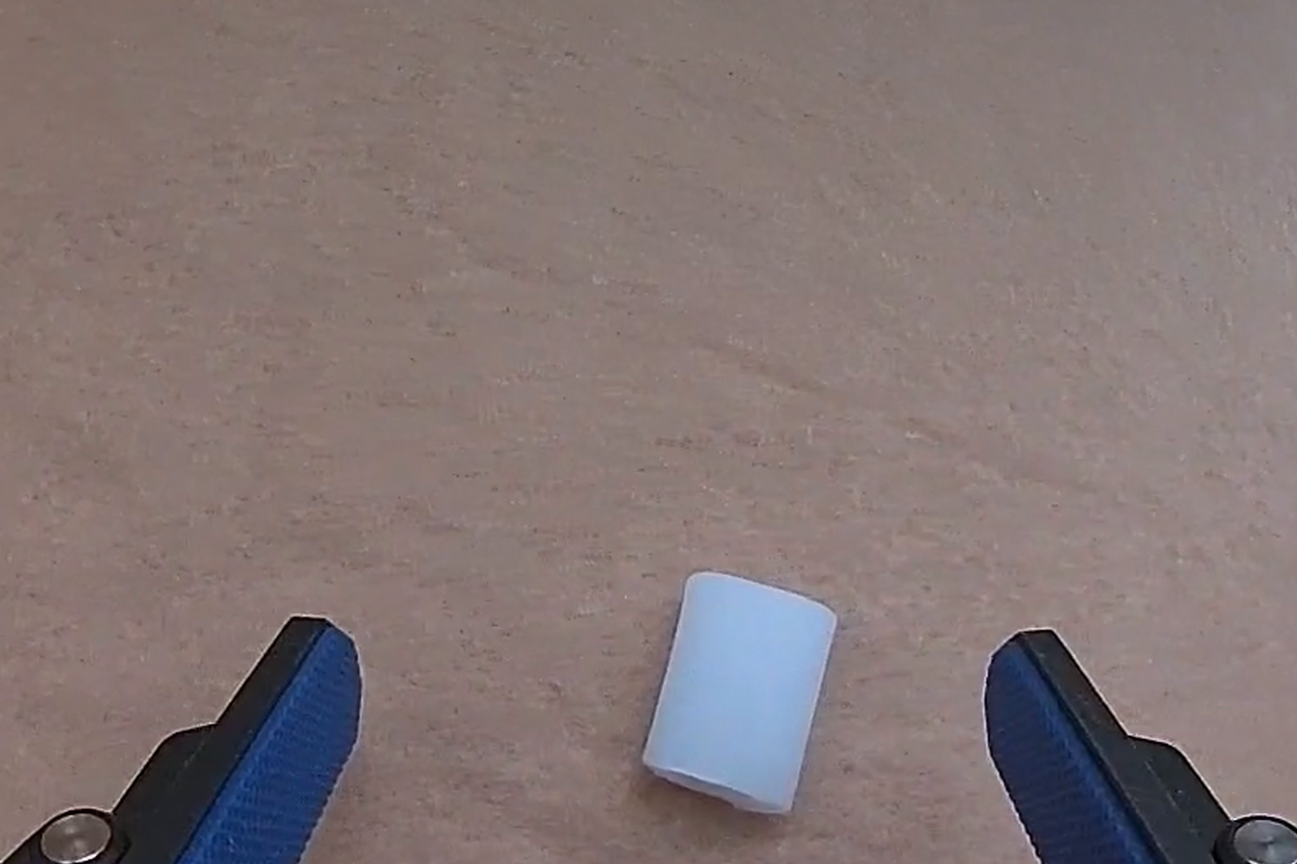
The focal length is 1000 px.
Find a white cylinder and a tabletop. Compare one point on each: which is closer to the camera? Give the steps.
White cylinder: at (742, 697), depth ≈ 12.6 cm
Tabletop: at (588, 65), depth ≈ 17.6 cm
Depths: 12.6 < 17.6
Closer to the camera: white cylinder
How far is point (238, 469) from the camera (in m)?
0.138
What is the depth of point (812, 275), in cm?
16.6
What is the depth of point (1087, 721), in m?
0.089
